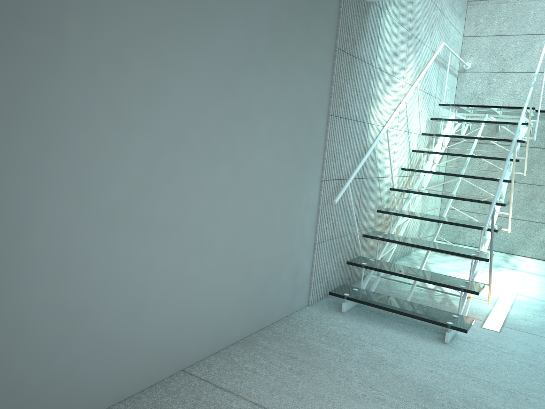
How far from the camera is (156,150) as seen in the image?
1762 mm

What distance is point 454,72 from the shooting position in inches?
211

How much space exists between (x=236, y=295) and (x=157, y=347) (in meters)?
0.52

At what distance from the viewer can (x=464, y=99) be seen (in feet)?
18.1

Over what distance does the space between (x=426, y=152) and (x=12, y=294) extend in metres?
3.42

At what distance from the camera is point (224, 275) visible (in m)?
2.25

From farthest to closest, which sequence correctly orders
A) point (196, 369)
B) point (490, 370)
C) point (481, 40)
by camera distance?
point (481, 40) → point (490, 370) → point (196, 369)

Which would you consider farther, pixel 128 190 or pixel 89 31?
pixel 128 190

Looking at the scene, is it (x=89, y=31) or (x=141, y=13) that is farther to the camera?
(x=141, y=13)

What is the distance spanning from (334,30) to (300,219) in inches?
45.0

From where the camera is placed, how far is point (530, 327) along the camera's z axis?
3044 mm

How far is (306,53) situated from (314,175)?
0.72 metres

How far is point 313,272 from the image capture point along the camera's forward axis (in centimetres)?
303

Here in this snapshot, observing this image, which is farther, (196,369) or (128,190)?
(196,369)

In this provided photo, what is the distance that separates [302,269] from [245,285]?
61 centimetres

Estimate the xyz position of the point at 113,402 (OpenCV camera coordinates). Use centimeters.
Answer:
(-59, 73, 178)

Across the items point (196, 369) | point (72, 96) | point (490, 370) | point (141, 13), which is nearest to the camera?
point (72, 96)

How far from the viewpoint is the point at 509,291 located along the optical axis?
3.84 metres

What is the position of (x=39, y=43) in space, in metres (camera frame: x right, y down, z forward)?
(-0.66, -0.45, 1.33)

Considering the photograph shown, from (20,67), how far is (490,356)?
2.53 metres

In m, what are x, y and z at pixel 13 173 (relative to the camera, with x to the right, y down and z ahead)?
(-0.73, -0.09, 1.33)

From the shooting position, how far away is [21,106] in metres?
1.31

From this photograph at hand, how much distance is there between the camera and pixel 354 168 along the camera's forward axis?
3356mm
